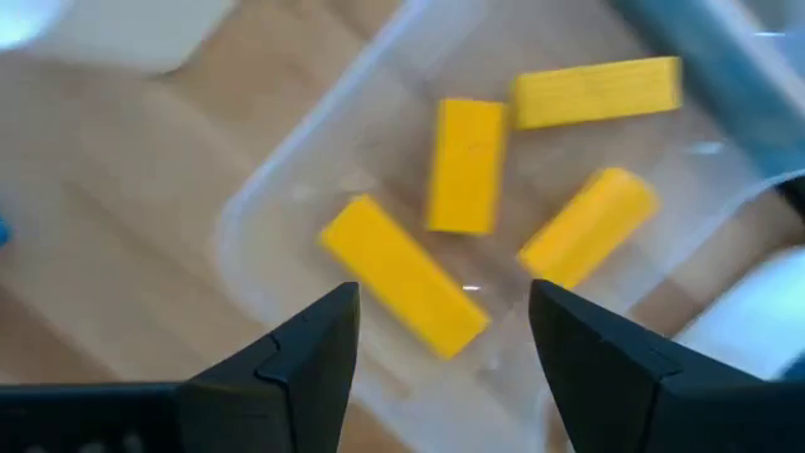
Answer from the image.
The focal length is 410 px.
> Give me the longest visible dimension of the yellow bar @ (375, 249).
3.5 in
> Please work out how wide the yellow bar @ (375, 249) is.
1.3 in
